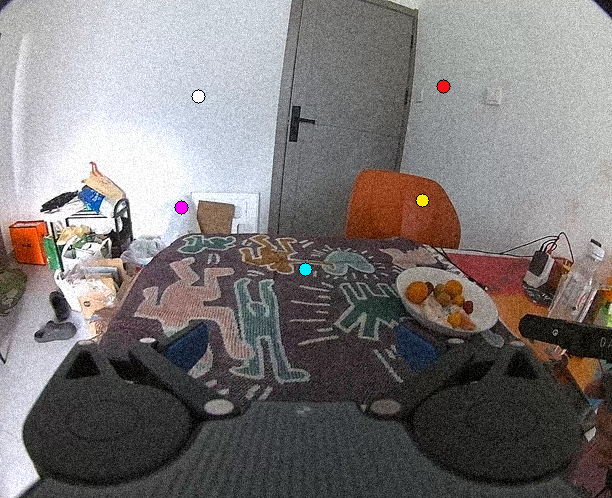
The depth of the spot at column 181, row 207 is 5.3 ft.
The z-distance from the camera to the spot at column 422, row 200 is 3.3 ft.
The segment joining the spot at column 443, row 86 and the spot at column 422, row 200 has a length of 3.0 ft.
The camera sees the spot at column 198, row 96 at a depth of 4.9 ft.
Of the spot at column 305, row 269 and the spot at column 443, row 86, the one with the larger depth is the spot at column 443, row 86.
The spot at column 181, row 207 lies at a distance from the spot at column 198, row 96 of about 2.3 ft.
